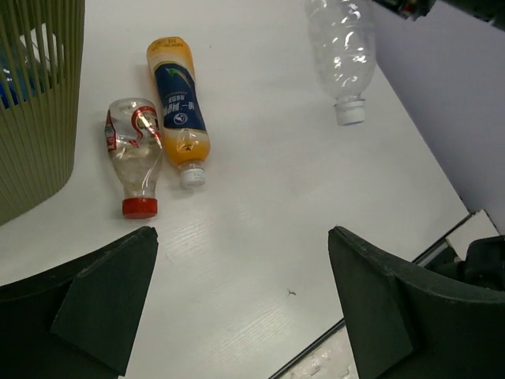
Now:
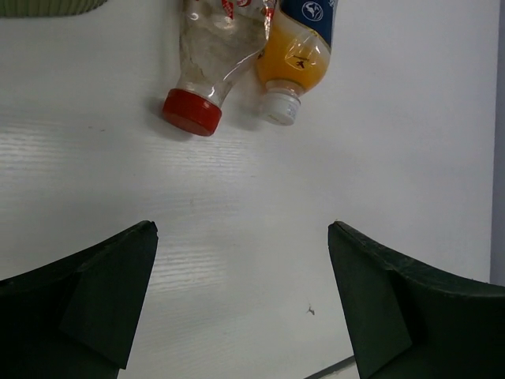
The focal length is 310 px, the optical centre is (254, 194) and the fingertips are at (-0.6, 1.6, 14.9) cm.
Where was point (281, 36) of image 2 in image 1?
[171, 140]
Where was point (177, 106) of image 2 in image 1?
[128, 208]
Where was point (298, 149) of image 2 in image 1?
[225, 192]
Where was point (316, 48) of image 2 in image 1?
[192, 135]
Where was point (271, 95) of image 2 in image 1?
[182, 173]
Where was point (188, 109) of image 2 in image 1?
[135, 207]
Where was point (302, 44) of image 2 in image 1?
[183, 139]
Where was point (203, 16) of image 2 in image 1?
[123, 154]
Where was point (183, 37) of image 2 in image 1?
[116, 172]
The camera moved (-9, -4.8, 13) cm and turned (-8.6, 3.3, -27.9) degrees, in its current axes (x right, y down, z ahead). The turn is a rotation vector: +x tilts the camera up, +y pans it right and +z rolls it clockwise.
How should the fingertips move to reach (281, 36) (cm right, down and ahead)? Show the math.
In image 1: (171, 140)
Lens distortion: small
With the camera's turn undone = (171, 140) rotated by (8.6, -3.3, 27.9) degrees = (197, 51)
Disparity in x = 197 − 281 = -84 px
Pixels from centre = 197 − 254 = -57 px
Depth = (focal length × move right − pixels from centre × move ahead) / disparity = (310 × (-9) − (-57) × 13) / (-84) = (-2790 − (-741)) / (-84) = -2049 / (-84) = 24.4 cm
Right of the camera = (x − centre x) × depth / focal length = (281 − 254) × 24.4 / 310 = 2.1 cm
Down from the camera = (y − centre y) × depth / focal length = (36 − 194) × 24.4 / 310 = -12.4 cm
Offset = (right, down, depth) − fingertips = (2.1, -12.4, 24.4) − (-0.6, 1.6, 14.9) = (2.7, -14.0, 9.5) cm
Would closing now pinch that exact spot? no
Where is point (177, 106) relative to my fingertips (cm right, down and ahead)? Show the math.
In image 1: (128, 208)
Lens distortion: small
With the camera's turn undone = (128, 208) rotated by (8.6, -3.3, 27.9) degrees = (125, 95)
Disparity in x = 125 − 177 = -52 px
Pixels from centre = 125 − 254 = -129 px
Depth = (focal length × move right − pixels from centre × move ahead) / disparity = (310 × (-9) − (-129) × 13) / (-52) = (-2790 − (-1677)) / (-52) = -1113 / (-52) = 21.4 cm
Right of the camera = (x − centre x) × depth / focal length = (177 − 254) × 21.4 / 310 = -5.3 cm
Down from the camera = (y − centre y) × depth / focal length = (106 − 194) × 21.4 / 310 = -6.1 cm
Offset = (right, down, depth) − fingertips = (-5.3, -6.1, 21.4) − (-0.6, 1.6, 14.9) = (-4.7, -7.7, 6.5) cm
Would closing now pinch that exact spot? no
